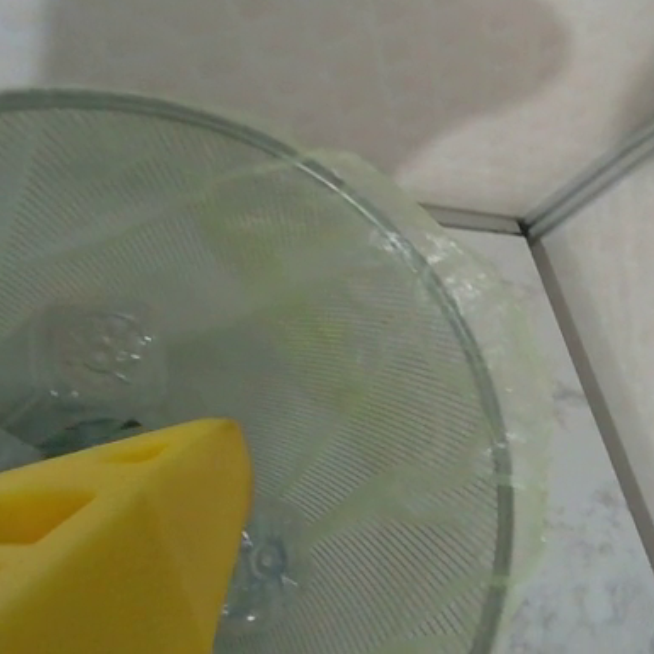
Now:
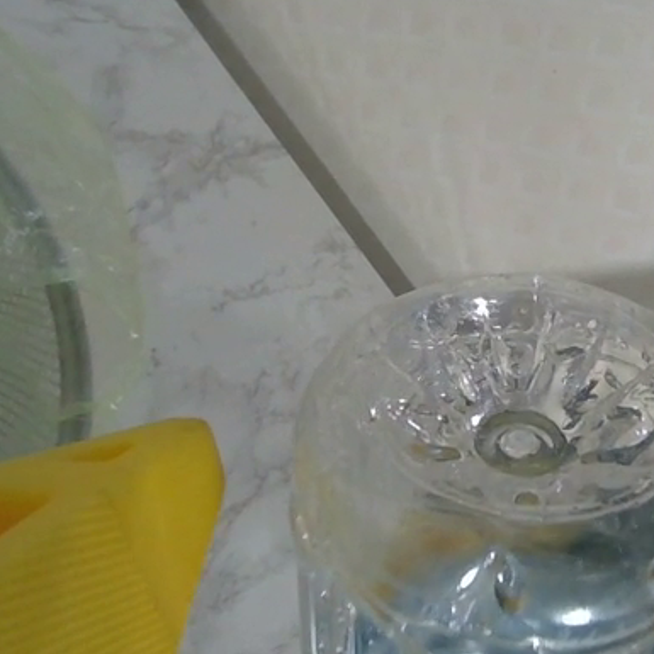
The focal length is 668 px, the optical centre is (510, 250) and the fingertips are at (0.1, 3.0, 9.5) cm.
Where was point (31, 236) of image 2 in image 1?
[501, 449]
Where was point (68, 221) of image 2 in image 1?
[523, 445]
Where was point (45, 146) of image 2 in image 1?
[523, 392]
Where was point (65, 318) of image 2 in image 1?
[505, 513]
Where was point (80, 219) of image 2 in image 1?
[530, 446]
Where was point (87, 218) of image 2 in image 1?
[534, 445]
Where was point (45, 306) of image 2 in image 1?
[495, 501]
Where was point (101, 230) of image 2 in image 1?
[541, 455]
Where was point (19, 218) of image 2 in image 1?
[500, 436]
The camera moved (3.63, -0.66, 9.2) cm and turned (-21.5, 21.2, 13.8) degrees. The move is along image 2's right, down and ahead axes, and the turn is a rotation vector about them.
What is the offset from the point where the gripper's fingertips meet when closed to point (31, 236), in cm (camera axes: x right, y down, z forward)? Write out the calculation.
In image 1: (501, 449)
Lens distortion: small
Without the rotation = (501, 449) rotated by (21.5, -21.2, -13.8) degrees = (266, 224)
Parallax in x = 266 − 31 = 235 px
Pixels from centre = 266 − 510 = -244 px
Depth = (focal length × move right − pixels from centre × move ahead) ÷ parallax = (668 × 3.63 − (-244) × 9.2) ÷ 235 = (2424.84 − (-2244.8)) ÷ 235 = 4669.64 ÷ 235 = 19.9 cm
Right of the camera ≈ -14.5 cm
Down from the camera ≈ -0.4 cm
From the fingertips = (right, down, depth) − fingertips = (-14.5, -0.4, 19.9) − (0.1, 3.0, 9.5) = (-14.6, -3.4, 10.4) cm
Would the fingertips close on that exact spot? no
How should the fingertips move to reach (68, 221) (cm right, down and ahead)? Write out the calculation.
In image 1: (523, 445)
Lens distortion: small
Without the rotation = (523, 445) rotated by (21.5, -21.2, -13.8) degrees = (287, 214)
Parallax in x = 287 − 68 = 219 px
Pixels from centre = 287 − 510 = -223 px
Depth = (focal length × move right − pixels from centre × move ahead) ÷ parallax = (668 × 3.63 − (-223) × 9.2) ÷ 219 = (2424.84 − (-2051.6)) ÷ 219 = 4476.44 ÷ 219 = 20.4 cm
Right of the camera ≈ -13.7 cm
Down from the camera ≈ -0.9 cm
From the fingertips = (right, down, depth) − fingertips = (-13.7, -0.9, 20.4) − (0.1, 3.0, 9.5) = (-13.8, -3.9, 10.9) cm
Would the fingertips close on that exact spot? no
